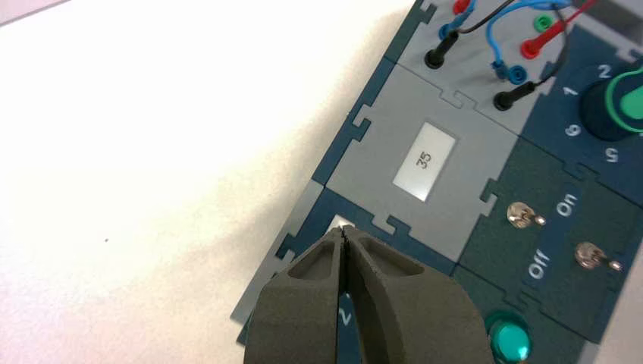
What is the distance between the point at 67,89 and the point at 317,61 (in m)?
0.164

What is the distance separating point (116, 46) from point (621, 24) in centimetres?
36.6

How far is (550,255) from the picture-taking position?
0.217 m

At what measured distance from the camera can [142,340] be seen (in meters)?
0.194

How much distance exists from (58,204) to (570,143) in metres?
0.340

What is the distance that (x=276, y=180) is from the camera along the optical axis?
0.212 m

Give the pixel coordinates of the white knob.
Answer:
(343,222)

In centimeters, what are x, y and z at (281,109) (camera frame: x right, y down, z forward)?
(-2.6, -5.0, 21.9)

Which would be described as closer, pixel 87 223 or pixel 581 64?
pixel 87 223

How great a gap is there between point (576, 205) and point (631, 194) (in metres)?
0.042

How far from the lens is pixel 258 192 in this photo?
210 millimetres

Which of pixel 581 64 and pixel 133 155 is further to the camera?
pixel 581 64

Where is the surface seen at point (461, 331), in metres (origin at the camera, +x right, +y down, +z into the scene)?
(0.030, 0.031, 0.070)

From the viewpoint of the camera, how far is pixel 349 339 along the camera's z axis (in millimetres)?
201

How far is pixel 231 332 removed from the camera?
198mm

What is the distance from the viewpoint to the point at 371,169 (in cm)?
21.6

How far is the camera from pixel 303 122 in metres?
0.218
